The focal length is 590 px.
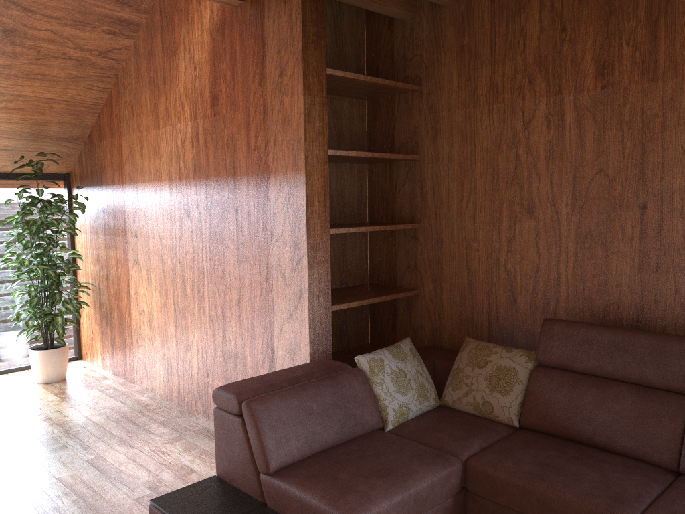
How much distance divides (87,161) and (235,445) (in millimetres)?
3136

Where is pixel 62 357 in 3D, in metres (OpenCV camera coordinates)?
(-2.14, 0.71, 4.38)

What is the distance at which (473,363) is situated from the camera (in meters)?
2.77

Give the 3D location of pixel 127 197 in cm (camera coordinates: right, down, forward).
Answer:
(-156, -43, 411)

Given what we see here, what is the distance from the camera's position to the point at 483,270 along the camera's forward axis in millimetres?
3081

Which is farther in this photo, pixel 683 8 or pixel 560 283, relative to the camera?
pixel 560 283

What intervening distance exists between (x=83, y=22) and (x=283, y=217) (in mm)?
1893

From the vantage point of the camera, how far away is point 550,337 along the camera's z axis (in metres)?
2.59

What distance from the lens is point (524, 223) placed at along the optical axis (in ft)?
9.49

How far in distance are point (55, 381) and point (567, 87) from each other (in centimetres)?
395

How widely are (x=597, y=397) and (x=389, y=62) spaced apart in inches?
83.9

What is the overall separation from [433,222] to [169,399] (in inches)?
82.5

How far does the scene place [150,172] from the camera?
384cm

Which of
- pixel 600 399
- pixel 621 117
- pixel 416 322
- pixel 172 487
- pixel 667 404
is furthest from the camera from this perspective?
pixel 416 322

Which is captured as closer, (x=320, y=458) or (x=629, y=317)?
(x=320, y=458)

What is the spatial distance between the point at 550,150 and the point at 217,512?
2.10m

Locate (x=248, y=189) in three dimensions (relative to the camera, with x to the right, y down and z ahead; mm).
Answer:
(-538, -370, 3075)

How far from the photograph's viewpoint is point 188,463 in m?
2.97

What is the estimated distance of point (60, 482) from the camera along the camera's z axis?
2.78 metres

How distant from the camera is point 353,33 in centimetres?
347

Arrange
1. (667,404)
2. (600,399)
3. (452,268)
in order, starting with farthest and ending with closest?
(452,268) → (600,399) → (667,404)

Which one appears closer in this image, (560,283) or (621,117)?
(621,117)

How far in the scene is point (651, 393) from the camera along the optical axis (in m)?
2.26
